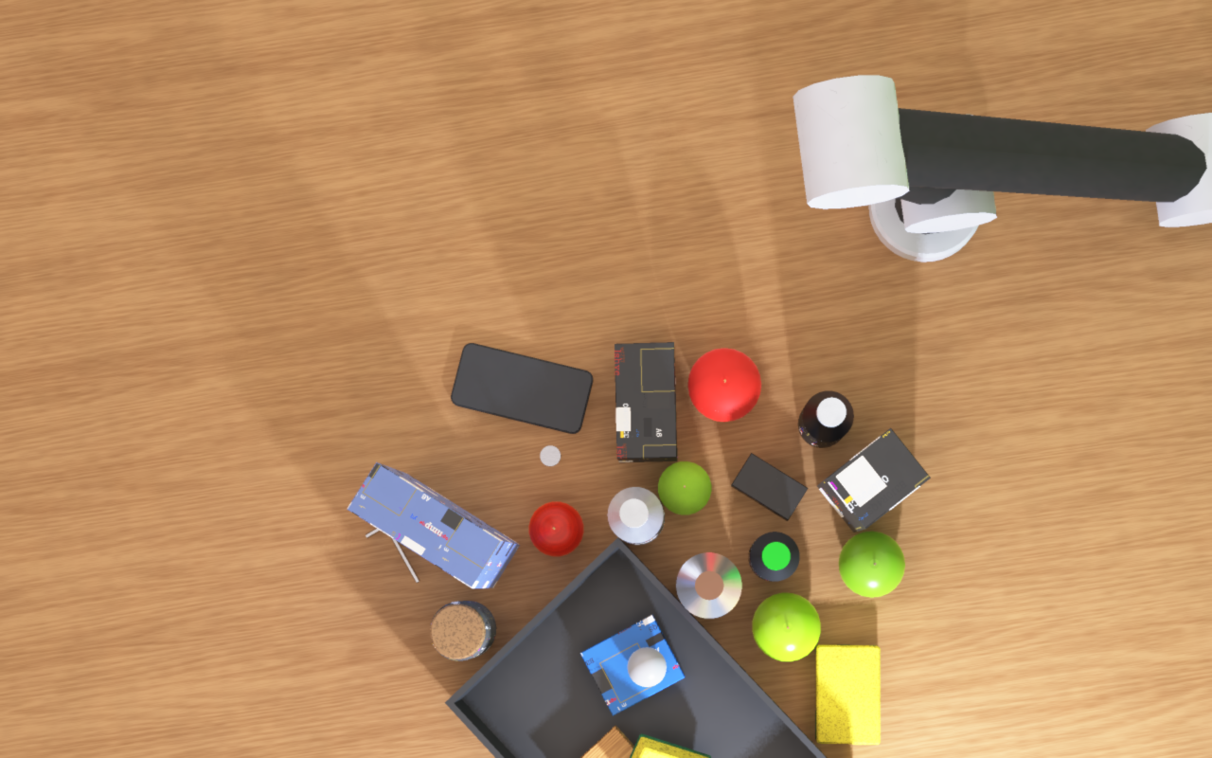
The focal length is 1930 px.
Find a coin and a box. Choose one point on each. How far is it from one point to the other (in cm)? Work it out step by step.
Coin: at (550, 456), depth ≈ 219.9 cm
Box: at (615, 659), depth ≈ 214.0 cm
Gap across the image ≈ 23.5 cm
Depth gap = 219.9 − 214.0 = 5.9 cm
Straight-line distance = √(gap across the image² + depth gap²) = √(23.5² + 5.9²) = 24.2 cm
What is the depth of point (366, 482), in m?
2.00
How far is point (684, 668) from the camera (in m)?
2.17
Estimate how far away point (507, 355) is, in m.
2.21
